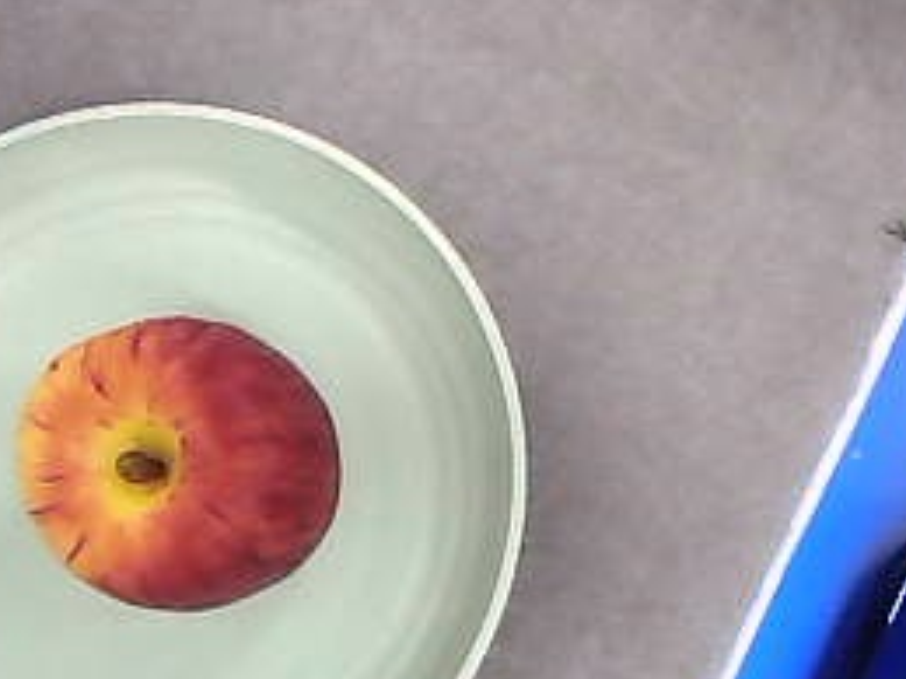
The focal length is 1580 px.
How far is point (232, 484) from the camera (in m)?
0.37
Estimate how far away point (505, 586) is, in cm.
39.4
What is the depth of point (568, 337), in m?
0.42
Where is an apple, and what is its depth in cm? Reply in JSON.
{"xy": [173, 449], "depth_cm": 36.8}
